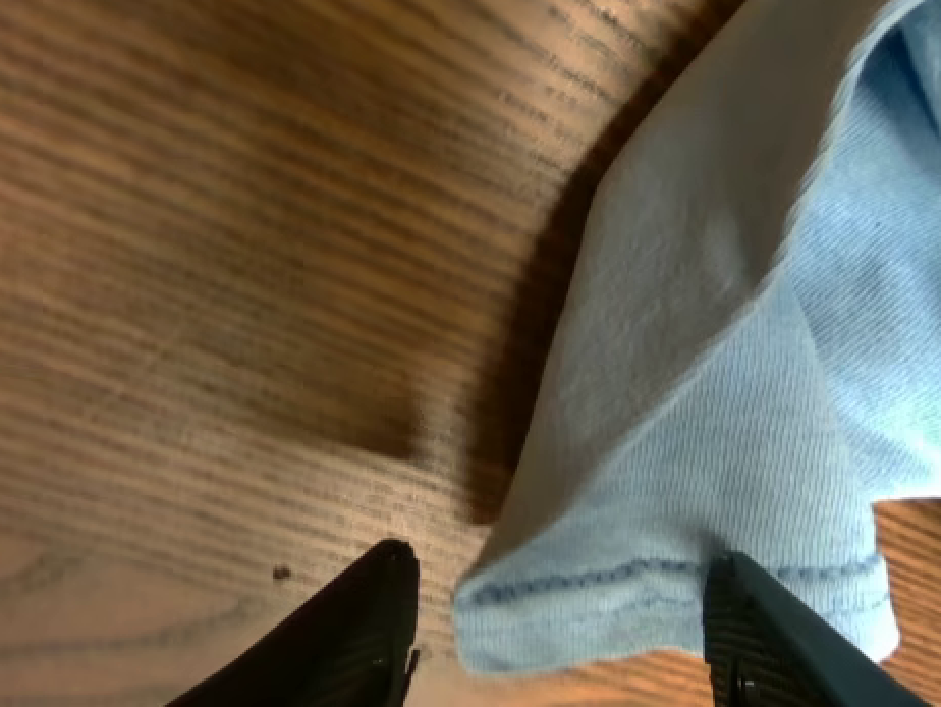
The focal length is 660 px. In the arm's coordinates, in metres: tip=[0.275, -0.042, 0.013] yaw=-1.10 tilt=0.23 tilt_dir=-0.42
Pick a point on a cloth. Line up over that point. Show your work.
Cloth: at (893, 310)
Going straight down, the gripper lands at: (559, 575)
Error right in the image: about 0.053 m
Error up in the image: about 0.036 m
Image right, in the arm's axes = (cos(yaw), sin(yaw)) = (cos(-1.10), sin(-1.10)) = (0.454, -0.891)
Image up, in the arm's axes = (-sin(yaw), cos(yaw)) = (0.891, 0.454)
Move = error right * image right + error up * image up = 0.053 * (0.454, -0.891) + 0.036 * (0.891, 0.454) = (0.056, -0.031) m
Goal = tip + move = (0.275, -0.042) + (0.056, -0.031) = (0.331, -0.073) m
Length of the move = sqrt(0.056^2 + (-0.031)^2) = 0.064 m
Lined up before the move (within 0.02 m)? 0.064 >= 0.02, so no
